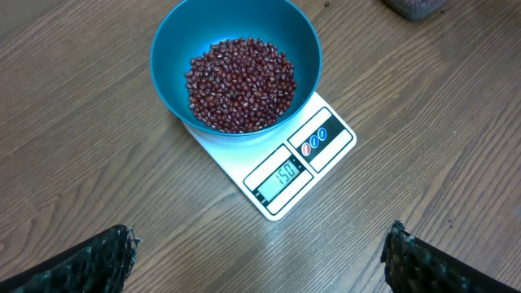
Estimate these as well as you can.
Seen from the wrist camera, the blue bowl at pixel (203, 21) sits off the gripper axis vertically, at 0.069 m up.
Looking through the camera, the blue bowl is about 0.298 m away.
Distance from the fingertips to the white scale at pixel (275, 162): 0.218 m.
To bring the tool in line with the blue bowl, nudge it left.
